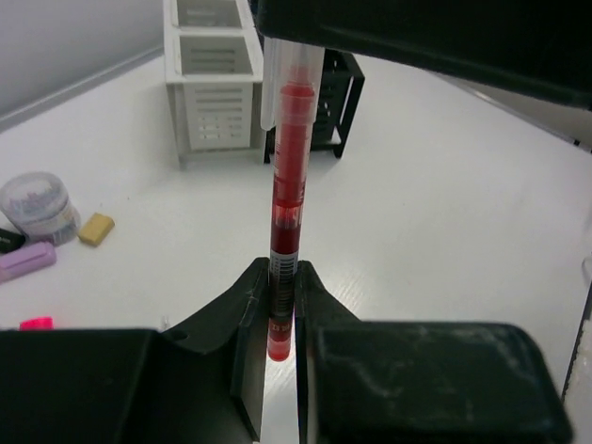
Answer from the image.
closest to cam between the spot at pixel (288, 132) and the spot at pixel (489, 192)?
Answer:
the spot at pixel (288, 132)
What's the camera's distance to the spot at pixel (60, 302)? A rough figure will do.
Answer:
353 mm
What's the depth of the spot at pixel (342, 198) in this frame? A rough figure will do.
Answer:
473 mm
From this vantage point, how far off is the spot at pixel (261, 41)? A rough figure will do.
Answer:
435 mm
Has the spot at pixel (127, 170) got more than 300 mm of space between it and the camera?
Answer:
yes
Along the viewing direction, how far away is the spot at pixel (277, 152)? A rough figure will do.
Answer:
109 mm
